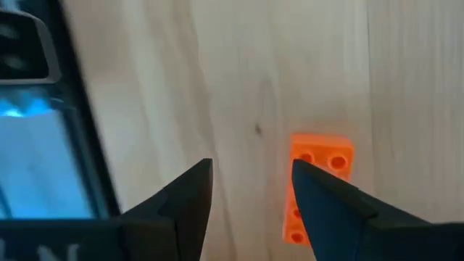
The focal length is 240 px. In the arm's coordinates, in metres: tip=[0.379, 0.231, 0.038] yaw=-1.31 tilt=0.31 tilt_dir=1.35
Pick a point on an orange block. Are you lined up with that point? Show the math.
Orange block: at (324, 150)
Where the gripper would land: (266, 143)
Error right in the image: about 0.033 m
Error up in the image: about 0.003 m
Image right, in the arm's axes = (cos(yaw), sin(yaw)) = (cos(-1.31), sin(-1.31)) = (0.258, -0.966)
Image up, in the arm's axes = (-sin(yaw), cos(yaw)) = (0.966, 0.258)
Move = error right * image right + error up * image up = 0.033 * (0.258, -0.966) + 0.003 * (0.966, 0.258) = (0.011, -0.031) m
New position = tip + move = (0.379, 0.231) + (0.011, -0.031) = (0.390, 0.200) m
Length of the move = sqrt(0.011^2 + (-0.031)^2) = 0.033 m
Lined up (within 0.02 m)? 0.033 >= 0.02, so no
